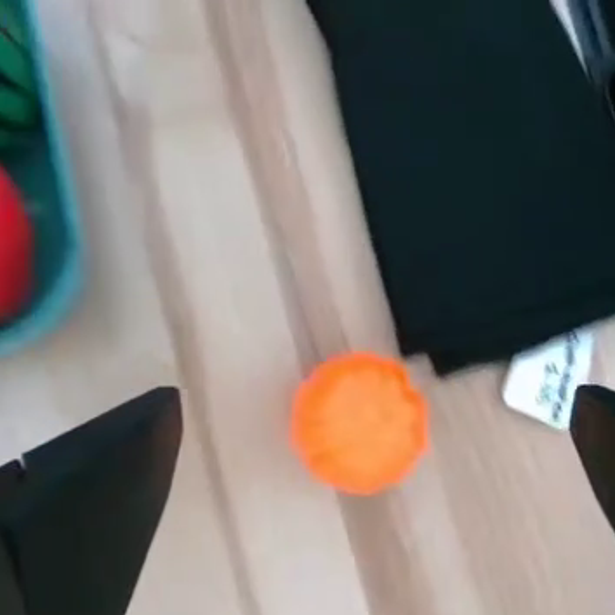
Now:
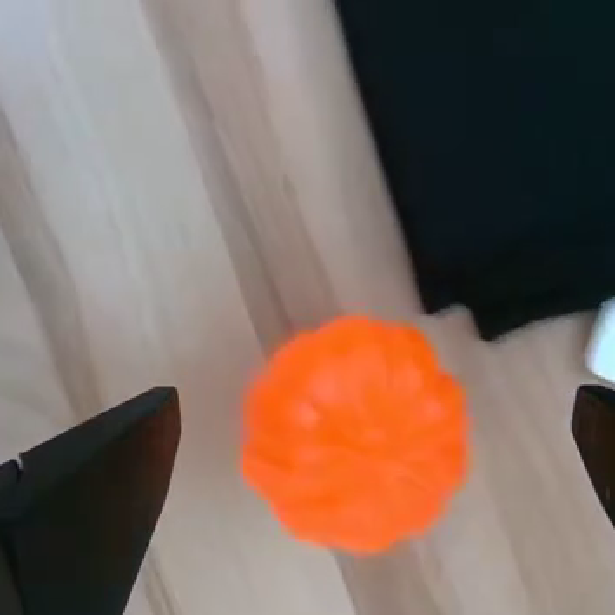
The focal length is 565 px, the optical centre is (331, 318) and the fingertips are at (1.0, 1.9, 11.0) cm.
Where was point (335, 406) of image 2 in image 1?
[347, 401]
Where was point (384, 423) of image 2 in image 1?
[377, 411]
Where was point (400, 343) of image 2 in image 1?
[388, 368]
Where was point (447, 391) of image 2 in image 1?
[415, 399]
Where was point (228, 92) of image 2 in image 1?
[294, 227]
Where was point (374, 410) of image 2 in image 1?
[371, 403]
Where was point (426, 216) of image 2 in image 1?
[406, 299]
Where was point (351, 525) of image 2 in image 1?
[355, 474]
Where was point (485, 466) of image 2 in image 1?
[437, 456]
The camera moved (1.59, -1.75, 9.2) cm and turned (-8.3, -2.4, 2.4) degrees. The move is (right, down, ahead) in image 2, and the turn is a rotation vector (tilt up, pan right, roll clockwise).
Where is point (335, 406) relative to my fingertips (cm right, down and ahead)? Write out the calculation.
In image 1: (347, 401)
Lens distortion: small
Without the rotation = (347, 401) rotated by (8.3, 2.4, -2.4) degrees = (372, 317)
Disparity in y = 317 - 406 = -89 px
Pixels from centre = 317 - 318 = -1 px
Depth = (focal length * move down - pixels from centre * move ahead) / disparity = (565 * (-1.75) - (-1) * 9.2) / (-89) = (-988.75 - (-9.2)) / (-89) = -979.55 / (-89) = 11.0 cm
Right of the camera = (x - centre x) * depth / focal length = (335 - 331) * 11.0 / 565 = 0.1 cm
Down from the camera = (y - centre y) * depth / focal length = (406 - 318) * 11.0 / 565 = 1.7 cm
Offset = (right, down, depth) - fingertips = (0.1, 1.7, 11.0) - (1.0, 1.9, 11.0) = (-0.9, -0.2, 0.0) cm
Between the fingers? yes
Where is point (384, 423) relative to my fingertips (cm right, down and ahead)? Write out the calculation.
In image 1: (377, 411)
Lens distortion: small
Without the rotation = (377, 411) rotated by (8.3, 2.4, -2.4) degrees = (402, 326)
Disparity in y = 326 - 423 = -97 px
Pixels from centre = 326 - 318 = 8 px
Depth = (focal length * move down - pixels from centre * move ahead) / disparity = (565 * (-1.75) - 8 * 9.2) / (-97) = (-988.75 - 73.6) / (-97) = -1062.35 / (-97) = 11.0 cm
Right of the camera = (x - centre x) * depth / focal length = (384 - 331) * 11.0 / 565 = 1.0 cm
Down from the camera = (y - centre y) * depth / focal length = (423 - 318) * 11.0 / 565 = 2.0 cm
Offset = (right, down, depth) - fingertips = (1.0, 2.0, 11.0) - (1.0, 1.9, 11.0) = (0.0, 0.1, 0.0) cm
Between the fingers? yes
